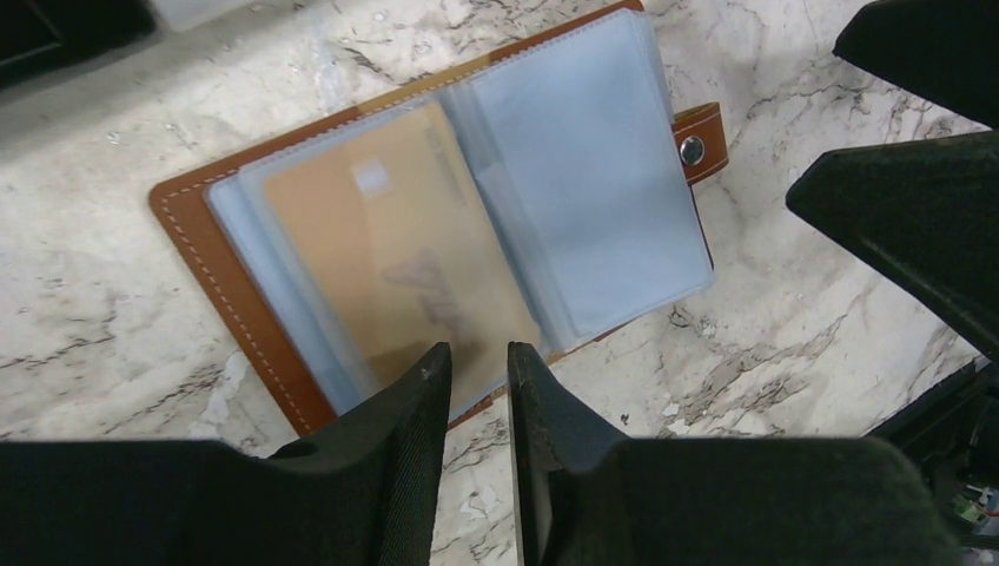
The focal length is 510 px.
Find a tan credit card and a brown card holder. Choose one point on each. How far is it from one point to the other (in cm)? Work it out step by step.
Tan credit card: at (379, 211), depth ≈ 14.3 cm
Brown card holder: at (178, 203), depth ≈ 12.7 cm
Difference across the image ≈ 4.7 cm
Depth difference = 14.3 − 12.7 = 1.6 cm
Distance = √(difference across the image² + depth difference²) = √(4.7² + 1.6²) = 5.0 cm
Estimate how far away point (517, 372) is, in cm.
11.7
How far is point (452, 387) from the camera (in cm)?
16.2
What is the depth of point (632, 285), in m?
0.175
